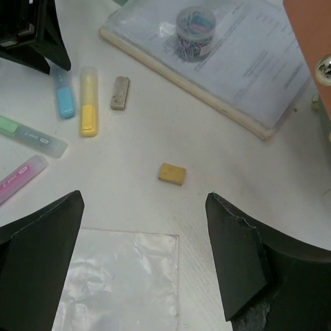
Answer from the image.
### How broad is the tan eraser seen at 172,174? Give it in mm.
34 millimeters

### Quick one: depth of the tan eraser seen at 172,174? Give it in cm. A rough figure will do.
36 centimeters

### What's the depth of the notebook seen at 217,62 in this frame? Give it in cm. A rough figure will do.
43 centimeters

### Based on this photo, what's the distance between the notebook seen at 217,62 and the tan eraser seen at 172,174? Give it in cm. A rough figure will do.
20 centimeters

